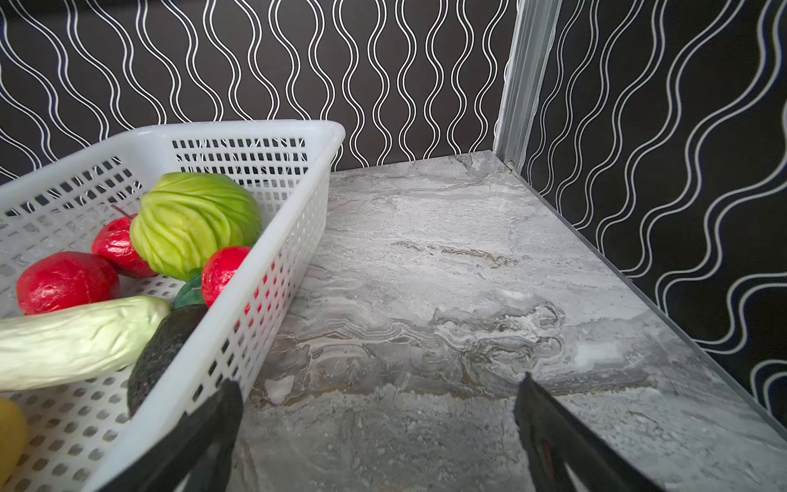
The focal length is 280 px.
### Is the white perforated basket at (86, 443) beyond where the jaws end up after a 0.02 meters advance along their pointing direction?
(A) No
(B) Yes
B

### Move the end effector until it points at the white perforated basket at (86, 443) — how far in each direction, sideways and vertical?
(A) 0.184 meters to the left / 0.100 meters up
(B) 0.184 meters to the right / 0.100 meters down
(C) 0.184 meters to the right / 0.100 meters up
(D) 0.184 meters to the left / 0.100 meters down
D

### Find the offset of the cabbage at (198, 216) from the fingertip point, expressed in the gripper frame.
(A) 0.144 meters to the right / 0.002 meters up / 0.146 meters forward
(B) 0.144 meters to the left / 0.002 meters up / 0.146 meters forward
B

